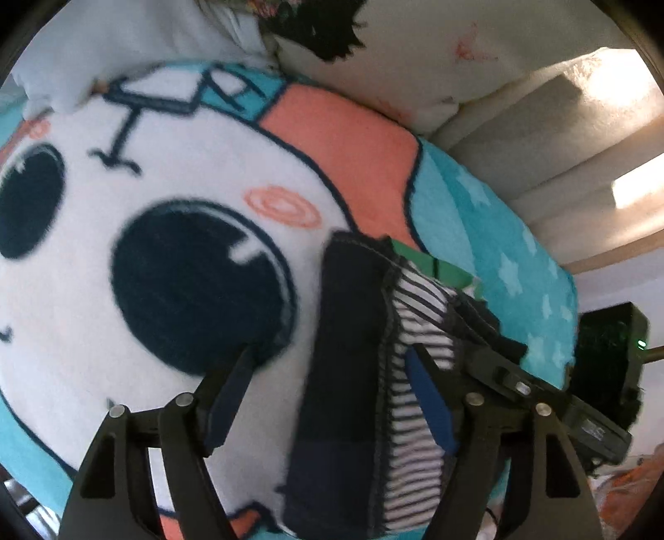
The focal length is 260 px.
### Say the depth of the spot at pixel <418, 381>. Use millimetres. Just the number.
96

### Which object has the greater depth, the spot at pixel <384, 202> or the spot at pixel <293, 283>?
spot at pixel <384, 202>

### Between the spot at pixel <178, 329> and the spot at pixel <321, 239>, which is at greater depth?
spot at pixel <321, 239>

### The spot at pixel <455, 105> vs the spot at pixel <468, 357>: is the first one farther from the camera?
Yes

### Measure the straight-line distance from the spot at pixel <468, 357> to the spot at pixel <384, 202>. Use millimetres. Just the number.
117

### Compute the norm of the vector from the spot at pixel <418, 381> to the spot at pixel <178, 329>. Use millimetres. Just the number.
111

